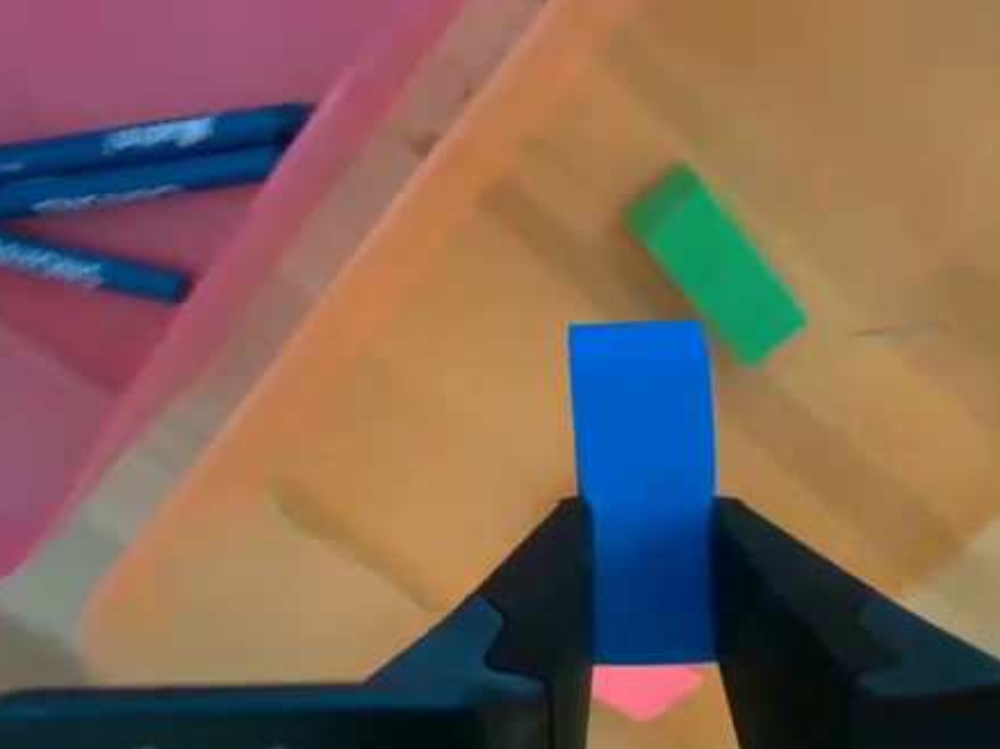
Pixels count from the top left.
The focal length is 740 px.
Seen from the gripper's frame, the fingertips reach the orange bin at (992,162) by moving 8.7 cm right, 4.8 cm up and 9.2 cm forward.
With respect to the fingers, the blue crayon at (187,137) is located on the left.
In the left-right direction, the chunky blue eraser at (636,360) is displaced from the claw by 0.4 cm left.
In the pointing direction, the distance still to close between the jaws and the blue crayon at (187,137) is 7.8 cm.
The picture puts the chunky blue eraser at (636,360) at a depth of 10.0 cm.
